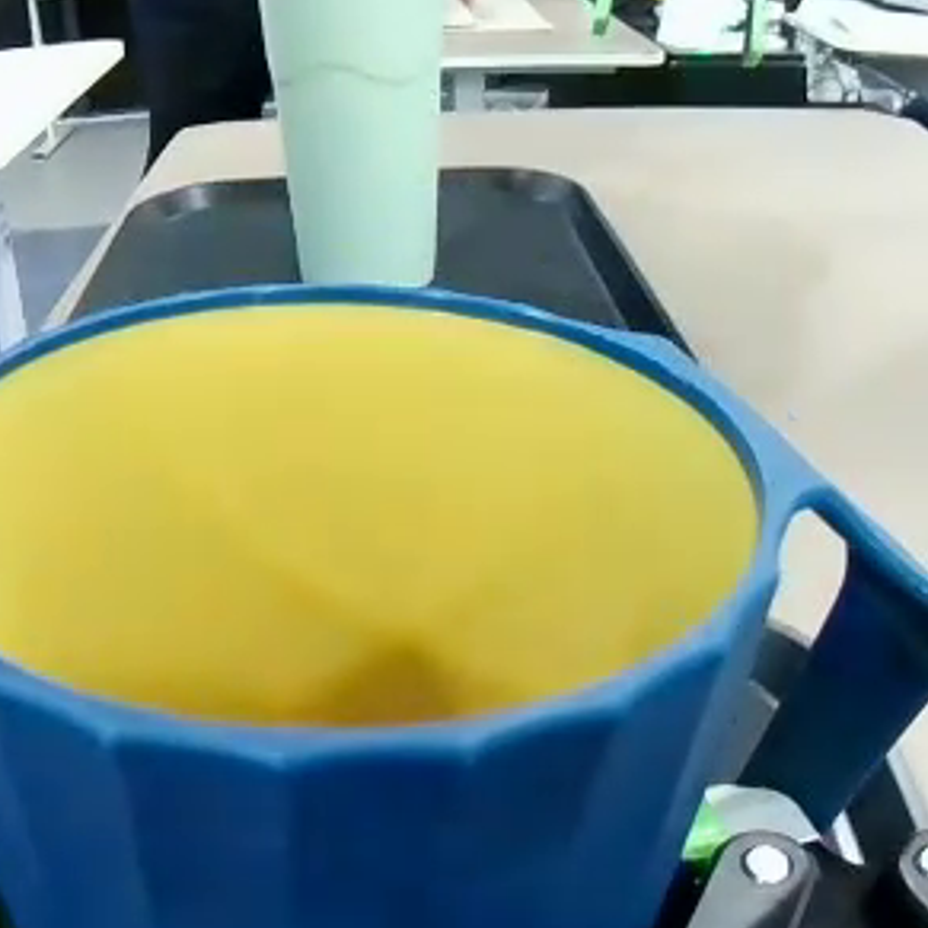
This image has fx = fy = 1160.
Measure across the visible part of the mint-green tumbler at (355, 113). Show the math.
True size ≈ 7.2 cm
Edge pixels: (279, 113), (438, 113)
Apparent size = 438 - 279 = 159 px
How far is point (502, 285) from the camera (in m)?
0.542
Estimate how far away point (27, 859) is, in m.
0.078
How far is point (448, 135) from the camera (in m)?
0.808
